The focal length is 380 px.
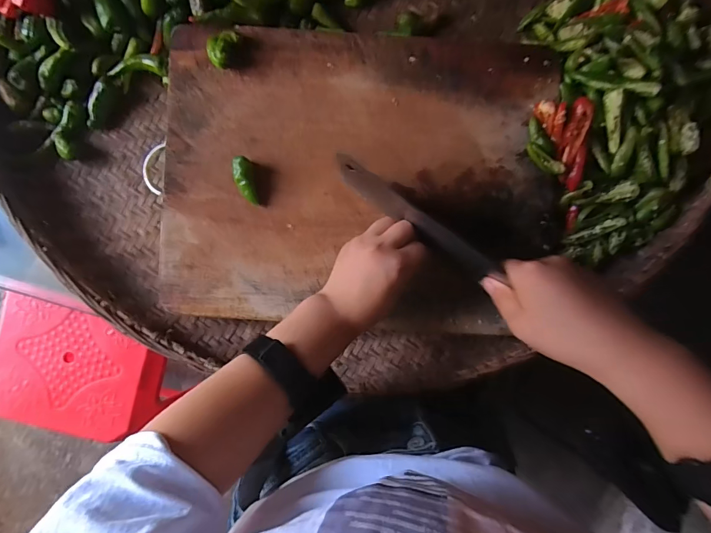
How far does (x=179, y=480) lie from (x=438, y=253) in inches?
10.45

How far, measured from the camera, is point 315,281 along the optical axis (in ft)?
1.264

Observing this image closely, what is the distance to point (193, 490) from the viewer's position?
0.218 metres

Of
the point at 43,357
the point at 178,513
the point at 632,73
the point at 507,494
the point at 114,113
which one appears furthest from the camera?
the point at 43,357

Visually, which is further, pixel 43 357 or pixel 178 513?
pixel 43 357

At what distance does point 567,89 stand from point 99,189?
0.500 meters

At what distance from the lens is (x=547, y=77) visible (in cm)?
38.0

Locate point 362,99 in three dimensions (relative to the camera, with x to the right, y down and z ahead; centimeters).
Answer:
(0.7, -16.9, 38.4)

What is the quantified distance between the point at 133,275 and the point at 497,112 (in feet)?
1.377

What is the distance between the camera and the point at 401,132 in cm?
38.5

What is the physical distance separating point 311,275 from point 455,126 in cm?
20.9

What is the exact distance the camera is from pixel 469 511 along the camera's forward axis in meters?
0.186

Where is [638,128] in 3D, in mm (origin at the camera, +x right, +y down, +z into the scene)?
(271, -132, 362)

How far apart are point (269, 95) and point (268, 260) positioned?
16.8 cm

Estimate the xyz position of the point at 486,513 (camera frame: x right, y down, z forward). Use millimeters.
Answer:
(65, 122, 187)

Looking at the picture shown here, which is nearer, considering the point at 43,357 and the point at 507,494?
the point at 507,494

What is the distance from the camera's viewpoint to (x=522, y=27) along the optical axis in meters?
0.403

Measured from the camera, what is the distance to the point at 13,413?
0.685 meters

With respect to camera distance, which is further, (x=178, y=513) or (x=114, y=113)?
(x=114, y=113)

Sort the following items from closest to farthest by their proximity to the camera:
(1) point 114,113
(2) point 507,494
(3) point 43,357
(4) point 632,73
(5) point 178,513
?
(5) point 178,513
(2) point 507,494
(4) point 632,73
(1) point 114,113
(3) point 43,357

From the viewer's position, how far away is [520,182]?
38.3 cm

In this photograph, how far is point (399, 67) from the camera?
38.0 cm

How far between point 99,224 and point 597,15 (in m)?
0.559
